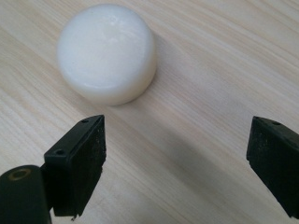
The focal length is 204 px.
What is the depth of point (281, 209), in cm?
13.8
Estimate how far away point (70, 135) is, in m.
0.076
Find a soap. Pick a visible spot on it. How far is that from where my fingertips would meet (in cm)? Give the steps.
Where the fingertips would meet: pixel (172, 123), depth: about 11.2 cm
Soap: pixel (105, 52), depth: about 12.7 cm
Ahead = object depth - fingertip depth = 12.7 - 11.2 = 1.5 cm
Right of the fingertips: about -4.0 cm
Down from the fingertips: about -4.4 cm
Distance = sqrt(ahead^2 + right^2 + down^2) = sqrt(1.5^2 + (-4.0)^2 + (-4.4)^2) = 6.1 cm
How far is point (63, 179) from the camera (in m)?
0.065
